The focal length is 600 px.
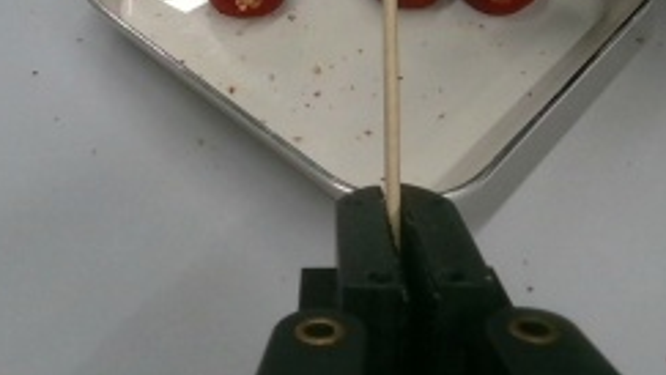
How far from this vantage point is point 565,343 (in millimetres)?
64

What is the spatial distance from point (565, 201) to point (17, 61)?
17.4cm

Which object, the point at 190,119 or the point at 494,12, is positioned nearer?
the point at 190,119

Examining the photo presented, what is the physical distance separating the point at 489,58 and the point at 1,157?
15.3 centimetres

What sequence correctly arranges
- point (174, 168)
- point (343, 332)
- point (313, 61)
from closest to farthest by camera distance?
point (343, 332)
point (174, 168)
point (313, 61)

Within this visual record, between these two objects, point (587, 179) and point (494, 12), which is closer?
point (587, 179)

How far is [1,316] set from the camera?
142mm

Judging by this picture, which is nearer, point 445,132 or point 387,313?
point 387,313

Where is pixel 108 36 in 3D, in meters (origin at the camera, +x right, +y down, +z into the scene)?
(-0.075, -0.050, 0.199)

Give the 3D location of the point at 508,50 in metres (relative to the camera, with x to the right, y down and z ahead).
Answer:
(0.058, -0.046, 0.200)

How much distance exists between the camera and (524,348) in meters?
0.062

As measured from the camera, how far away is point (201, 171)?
169 mm

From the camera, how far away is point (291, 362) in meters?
0.062

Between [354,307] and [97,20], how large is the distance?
169 millimetres

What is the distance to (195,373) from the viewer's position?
0.446 ft

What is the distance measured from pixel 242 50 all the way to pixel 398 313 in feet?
0.456

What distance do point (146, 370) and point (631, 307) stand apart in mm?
121

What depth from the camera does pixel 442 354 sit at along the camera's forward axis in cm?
7.1

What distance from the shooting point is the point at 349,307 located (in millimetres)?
75

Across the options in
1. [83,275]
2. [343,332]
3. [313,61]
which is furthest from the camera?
[313,61]

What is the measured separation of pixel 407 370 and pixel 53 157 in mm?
131

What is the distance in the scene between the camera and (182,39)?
0.195 metres

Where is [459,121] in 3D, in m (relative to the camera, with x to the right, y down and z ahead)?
(0.038, -0.020, 0.181)
